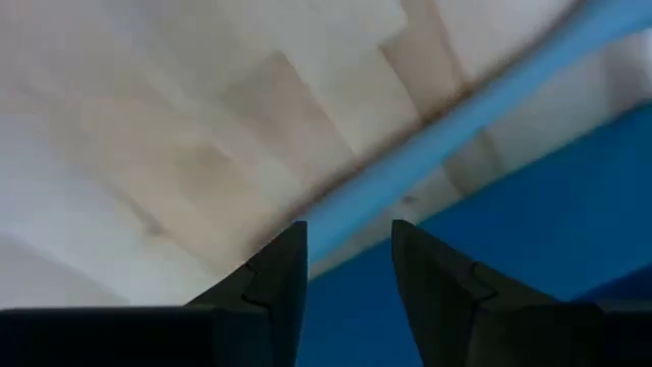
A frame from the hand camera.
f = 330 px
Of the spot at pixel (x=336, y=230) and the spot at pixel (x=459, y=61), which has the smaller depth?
the spot at pixel (x=459, y=61)
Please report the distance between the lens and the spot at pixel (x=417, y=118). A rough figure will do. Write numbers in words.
six inches
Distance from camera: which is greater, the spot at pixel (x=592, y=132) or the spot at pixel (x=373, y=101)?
the spot at pixel (x=592, y=132)
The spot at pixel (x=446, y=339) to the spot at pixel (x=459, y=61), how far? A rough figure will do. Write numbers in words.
four inches
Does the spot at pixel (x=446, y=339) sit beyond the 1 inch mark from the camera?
yes
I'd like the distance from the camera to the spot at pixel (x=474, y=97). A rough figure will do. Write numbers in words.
six inches
